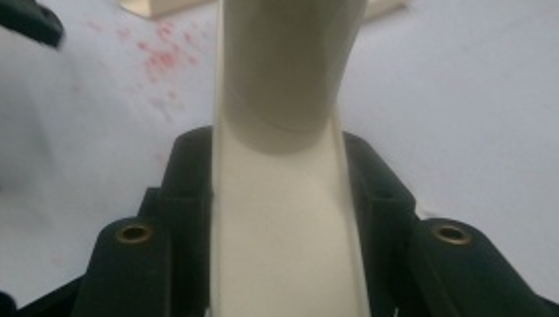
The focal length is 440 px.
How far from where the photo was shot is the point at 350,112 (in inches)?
10.17

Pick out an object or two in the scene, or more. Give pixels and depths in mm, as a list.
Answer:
- cream brush [289, 213]: 86 mm

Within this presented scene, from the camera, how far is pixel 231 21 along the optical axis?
0.265ft

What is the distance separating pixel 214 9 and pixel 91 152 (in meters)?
0.142

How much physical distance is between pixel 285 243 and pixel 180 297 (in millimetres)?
21

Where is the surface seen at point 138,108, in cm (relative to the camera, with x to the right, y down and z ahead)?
(-8.1, -2.9, 24.4)

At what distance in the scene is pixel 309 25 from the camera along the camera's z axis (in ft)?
0.245

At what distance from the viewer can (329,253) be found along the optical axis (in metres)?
0.082

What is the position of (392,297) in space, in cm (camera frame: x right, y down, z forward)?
(2.0, 2.5, 8.3)

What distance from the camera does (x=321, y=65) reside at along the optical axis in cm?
8.3

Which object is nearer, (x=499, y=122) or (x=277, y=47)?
(x=277, y=47)

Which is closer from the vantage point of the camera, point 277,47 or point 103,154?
point 277,47

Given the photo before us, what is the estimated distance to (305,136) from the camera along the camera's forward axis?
9.7 centimetres

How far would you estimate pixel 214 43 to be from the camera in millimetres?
284

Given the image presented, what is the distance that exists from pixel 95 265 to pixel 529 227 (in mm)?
217

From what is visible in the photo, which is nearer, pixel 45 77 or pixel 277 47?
pixel 277 47

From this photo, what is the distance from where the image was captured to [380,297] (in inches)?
3.33

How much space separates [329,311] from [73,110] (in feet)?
0.701
